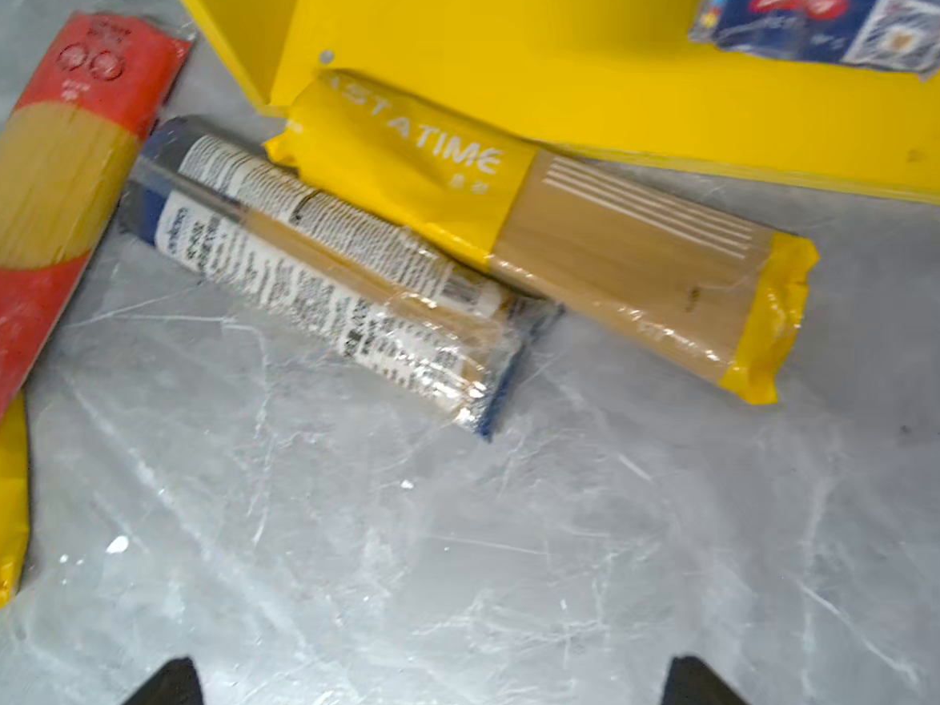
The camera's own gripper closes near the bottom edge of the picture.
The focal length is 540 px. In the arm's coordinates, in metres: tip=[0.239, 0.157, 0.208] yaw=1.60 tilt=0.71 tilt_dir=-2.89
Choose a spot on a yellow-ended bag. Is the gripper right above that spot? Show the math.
Yellow-ended bag: pixel (565, 239)
Where the gripper would land: (492, 564)
Gap right in the picture ≈ 0.046 m
Gap up in the picture ≈ 0.154 m
Picture right, in the arm's axes = (cos(yaw), sin(yaw)) = (cos(1.60), sin(1.60)) = (-0.029, 1.000)
Picture up, in the arm's axes = (-sin(yaw), cos(yaw)) = (-1.000, -0.029)
Move = gap right · picture right + gap up · picture up = 0.046 · (-0.029, 1.000) + 0.154 · (-1.000, -0.029) = (-0.155, 0.042) m
Goal = tip + move = (0.239, 0.157) + (-0.155, 0.042) = (0.084, 0.199) m
Length of the move = √((-0.155)² + 0.042²) = 0.161 m
Lined up (within 0.02 m)? 0.161 ≥ 0.02, so no
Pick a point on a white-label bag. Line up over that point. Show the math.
White-label bag: pixel (331, 270)
Where the gripper would land: (492, 564)
Gap right in the picture ≈ -0.079 m
Gap up in the picture ≈ 0.145 m
Picture right, in the arm's axes = (cos(yaw), sin(yaw)) = (cos(1.60), sin(1.60)) = (-0.029, 1.000)
Picture up, in the arm's axes = (-sin(yaw), cos(yaw)) = (-1.000, -0.029)
Move = gap right · picture right + gap up · picture up = -0.079 · (-0.029, 1.000) + 0.145 · (-1.000, -0.029) = (-0.143, -0.083) m
Goal = tip + move = (0.239, 0.157) + (-0.143, -0.083) = (0.096, 0.074) m
Length of the move = √((-0.143)² + (-0.083)²) = 0.165 m
Lined up before moving (within 0.02 m)? 0.165 ≥ 0.02, so no
